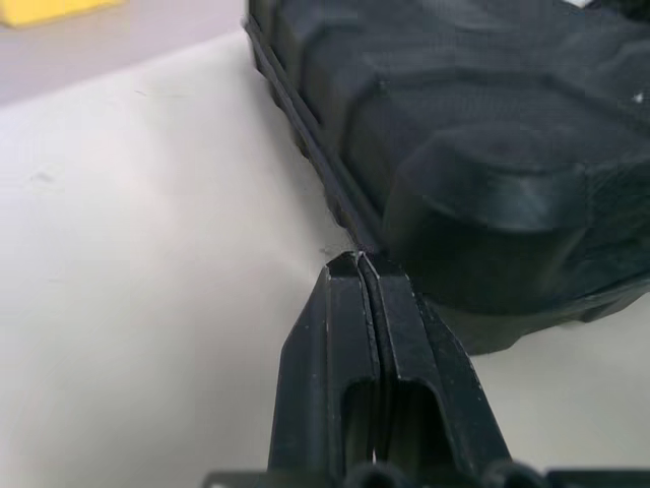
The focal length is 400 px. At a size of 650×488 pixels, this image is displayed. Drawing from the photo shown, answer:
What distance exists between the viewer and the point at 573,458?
0.327 ft

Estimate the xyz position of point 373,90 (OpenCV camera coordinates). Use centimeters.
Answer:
(1.5, -4.7, 12.0)

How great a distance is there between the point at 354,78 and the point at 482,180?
0.211 ft

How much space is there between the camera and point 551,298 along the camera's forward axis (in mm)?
103

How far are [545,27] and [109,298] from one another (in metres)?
0.191

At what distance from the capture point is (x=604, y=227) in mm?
100

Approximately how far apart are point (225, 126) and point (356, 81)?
100mm

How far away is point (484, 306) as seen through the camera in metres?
0.095

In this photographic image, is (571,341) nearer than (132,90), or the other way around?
(571,341)

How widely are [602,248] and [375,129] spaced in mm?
69

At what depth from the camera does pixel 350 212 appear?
5.00 inches

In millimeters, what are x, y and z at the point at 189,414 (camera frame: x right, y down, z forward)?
(-35, 44, 104)

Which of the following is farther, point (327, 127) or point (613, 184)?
point (327, 127)

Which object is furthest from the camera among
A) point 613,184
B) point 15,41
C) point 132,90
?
point 15,41

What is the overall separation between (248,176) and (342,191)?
5.8 centimetres

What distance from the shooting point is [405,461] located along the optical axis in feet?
0.205

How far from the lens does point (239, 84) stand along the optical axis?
23.7cm

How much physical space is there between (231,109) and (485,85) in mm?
139

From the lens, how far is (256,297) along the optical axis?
0.434ft

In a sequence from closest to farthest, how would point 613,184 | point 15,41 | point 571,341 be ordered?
1. point 613,184
2. point 571,341
3. point 15,41

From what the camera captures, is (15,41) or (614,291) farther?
(15,41)

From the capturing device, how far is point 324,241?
0.149m

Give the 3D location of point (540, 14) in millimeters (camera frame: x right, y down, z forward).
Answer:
(91, -97, 165)
